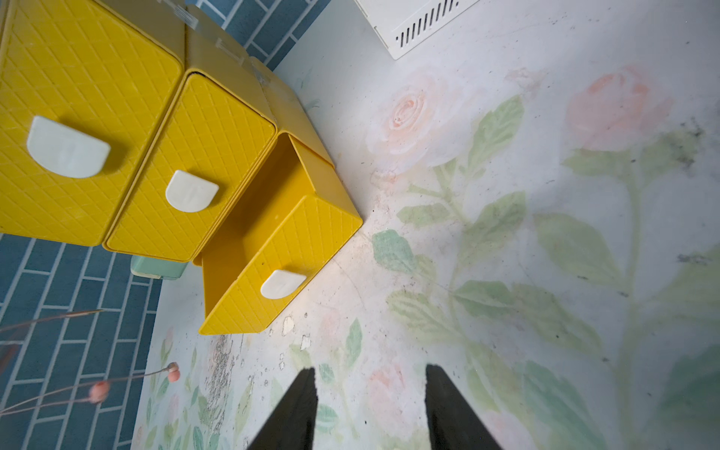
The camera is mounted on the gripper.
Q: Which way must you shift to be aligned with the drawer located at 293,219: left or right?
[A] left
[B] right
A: A
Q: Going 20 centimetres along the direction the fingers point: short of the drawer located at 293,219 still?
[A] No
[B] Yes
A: A
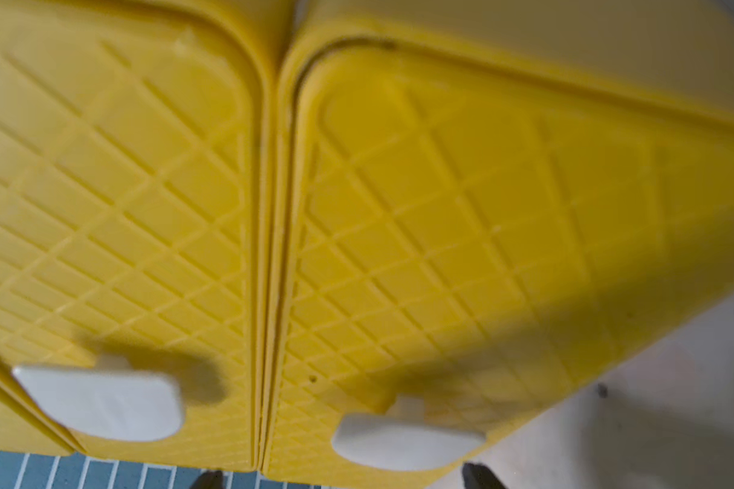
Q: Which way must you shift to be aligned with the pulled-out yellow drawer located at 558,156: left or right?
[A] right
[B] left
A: A
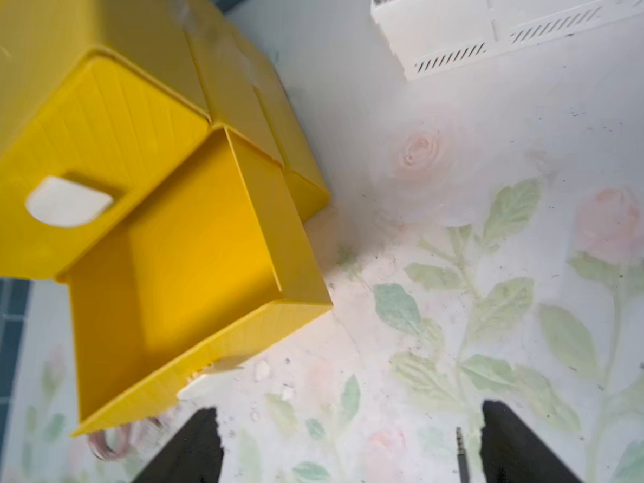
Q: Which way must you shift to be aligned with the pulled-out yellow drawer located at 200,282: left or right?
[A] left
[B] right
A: A
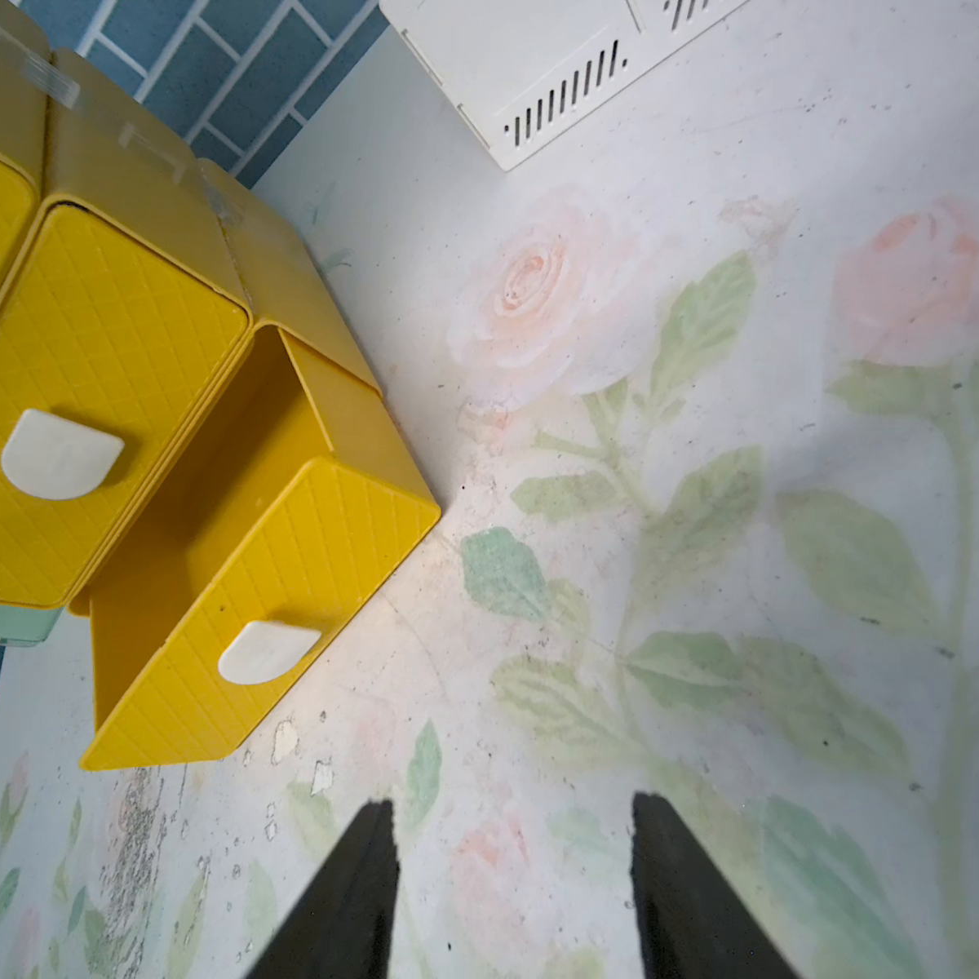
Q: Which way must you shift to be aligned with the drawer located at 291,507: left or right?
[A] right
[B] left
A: B
